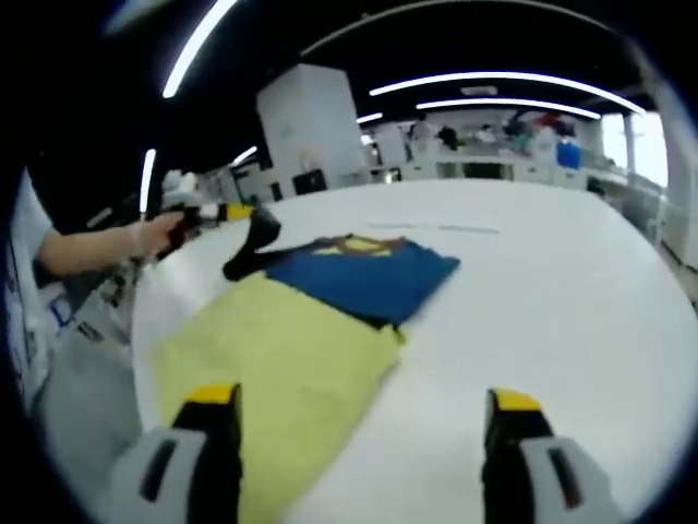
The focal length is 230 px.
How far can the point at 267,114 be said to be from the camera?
8.144 feet

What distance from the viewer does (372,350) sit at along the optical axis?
0.656 ft

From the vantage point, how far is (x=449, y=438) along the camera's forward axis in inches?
4.61

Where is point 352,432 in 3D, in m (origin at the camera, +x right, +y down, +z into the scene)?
(-0.005, 0.109, 0.138)

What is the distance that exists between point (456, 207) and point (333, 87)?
10.698 feet

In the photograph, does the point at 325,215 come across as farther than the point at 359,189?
No

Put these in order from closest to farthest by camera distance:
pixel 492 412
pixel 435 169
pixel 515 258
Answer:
pixel 492 412, pixel 515 258, pixel 435 169

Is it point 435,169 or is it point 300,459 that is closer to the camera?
point 300,459

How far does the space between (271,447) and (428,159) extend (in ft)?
8.087

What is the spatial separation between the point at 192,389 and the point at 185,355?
8.2 centimetres

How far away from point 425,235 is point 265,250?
39.1 cm

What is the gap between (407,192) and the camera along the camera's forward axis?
779 mm

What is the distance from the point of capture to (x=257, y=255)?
1.682 feet

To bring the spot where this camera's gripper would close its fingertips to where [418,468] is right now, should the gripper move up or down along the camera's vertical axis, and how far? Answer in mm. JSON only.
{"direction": "down", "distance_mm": 63}

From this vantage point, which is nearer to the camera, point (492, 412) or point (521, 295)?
point (492, 412)

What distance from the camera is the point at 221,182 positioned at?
186.83 inches

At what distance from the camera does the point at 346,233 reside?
1.693ft

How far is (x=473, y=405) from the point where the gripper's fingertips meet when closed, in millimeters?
79

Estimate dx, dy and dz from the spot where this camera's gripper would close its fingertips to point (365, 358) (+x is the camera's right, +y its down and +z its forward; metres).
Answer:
(-0.005, 0.013, 0.067)

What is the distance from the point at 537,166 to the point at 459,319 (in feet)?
7.438

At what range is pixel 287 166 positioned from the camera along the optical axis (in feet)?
9.314

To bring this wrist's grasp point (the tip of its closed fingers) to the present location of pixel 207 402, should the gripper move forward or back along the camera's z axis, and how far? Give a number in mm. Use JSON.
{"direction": "back", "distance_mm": 56}

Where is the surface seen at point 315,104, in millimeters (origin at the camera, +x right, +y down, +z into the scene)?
(-564, -2289, 2266)

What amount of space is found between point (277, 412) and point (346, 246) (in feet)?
1.061

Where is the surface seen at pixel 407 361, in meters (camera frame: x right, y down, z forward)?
(0.041, 0.069, 0.184)

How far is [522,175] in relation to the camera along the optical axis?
1577 millimetres

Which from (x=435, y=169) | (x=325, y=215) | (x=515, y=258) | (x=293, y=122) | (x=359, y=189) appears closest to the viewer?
(x=515, y=258)
